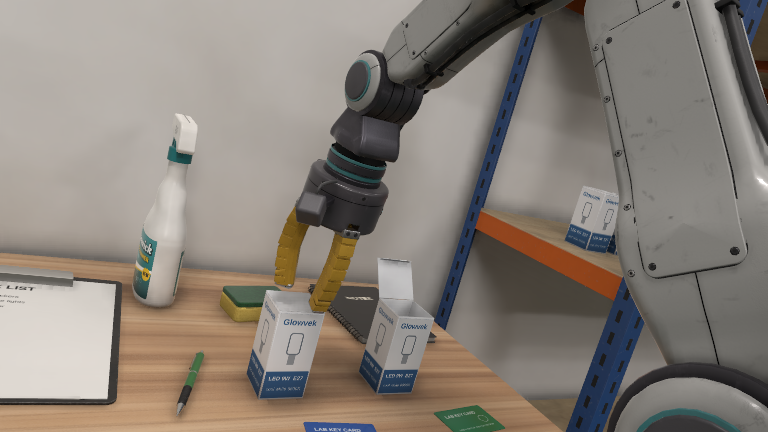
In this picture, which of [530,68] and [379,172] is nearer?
[379,172]

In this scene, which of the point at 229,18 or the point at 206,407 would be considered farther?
the point at 229,18

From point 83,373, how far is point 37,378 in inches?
1.67

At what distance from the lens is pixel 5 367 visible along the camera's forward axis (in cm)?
56.8

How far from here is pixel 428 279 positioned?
4.094 ft

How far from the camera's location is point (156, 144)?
0.903 meters

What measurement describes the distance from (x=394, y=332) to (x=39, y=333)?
419mm

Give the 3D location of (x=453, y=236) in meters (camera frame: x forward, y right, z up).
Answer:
(1.244, 0.156, -0.046)

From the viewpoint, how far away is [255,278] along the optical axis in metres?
1.012

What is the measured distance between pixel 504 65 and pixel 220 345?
0.807 meters

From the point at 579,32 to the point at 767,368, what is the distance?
3.684ft

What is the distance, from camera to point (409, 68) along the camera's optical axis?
0.497 metres

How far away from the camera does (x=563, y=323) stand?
151.0cm

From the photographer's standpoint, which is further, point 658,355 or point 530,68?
point 658,355

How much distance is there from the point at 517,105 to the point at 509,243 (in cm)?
32.2

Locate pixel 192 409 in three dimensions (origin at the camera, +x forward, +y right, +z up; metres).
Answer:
(0.590, -0.204, -0.206)

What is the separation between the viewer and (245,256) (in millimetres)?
1031

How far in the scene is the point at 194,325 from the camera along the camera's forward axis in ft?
2.539

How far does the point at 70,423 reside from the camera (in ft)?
1.708

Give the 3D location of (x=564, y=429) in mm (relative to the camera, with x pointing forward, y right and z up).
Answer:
(1402, 457, -540)

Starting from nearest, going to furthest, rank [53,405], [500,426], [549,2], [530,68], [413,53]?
[549,2] < [413,53] < [53,405] < [500,426] < [530,68]

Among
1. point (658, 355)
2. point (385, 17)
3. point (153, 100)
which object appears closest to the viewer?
point (153, 100)

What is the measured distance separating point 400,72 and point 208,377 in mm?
421
